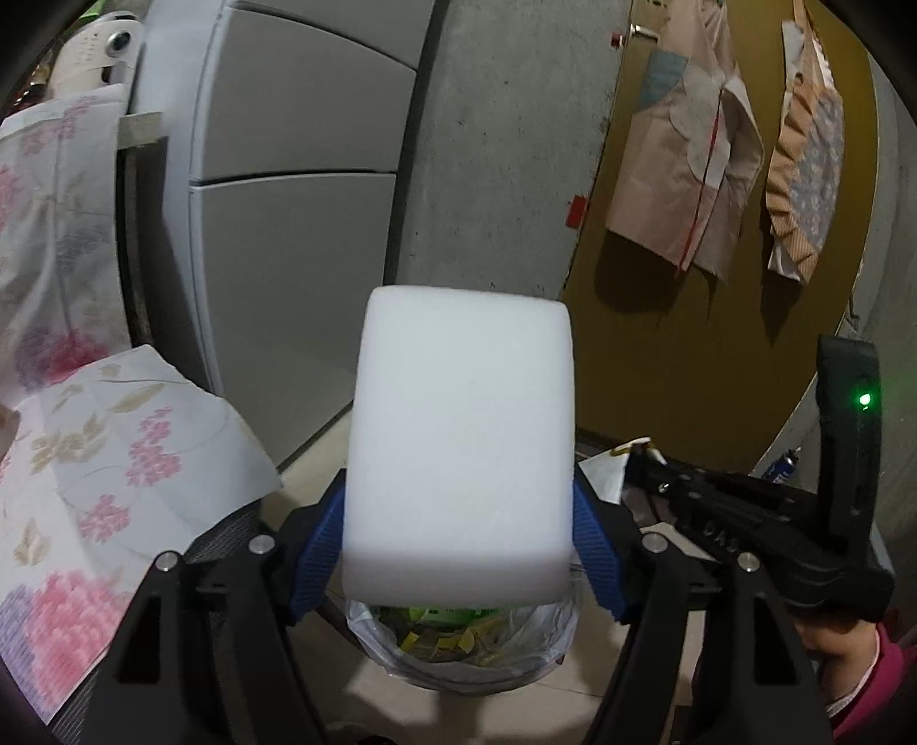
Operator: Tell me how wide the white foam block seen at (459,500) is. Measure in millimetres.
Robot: approximately 67 millimetres
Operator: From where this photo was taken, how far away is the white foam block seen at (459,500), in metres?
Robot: approximately 0.096 metres
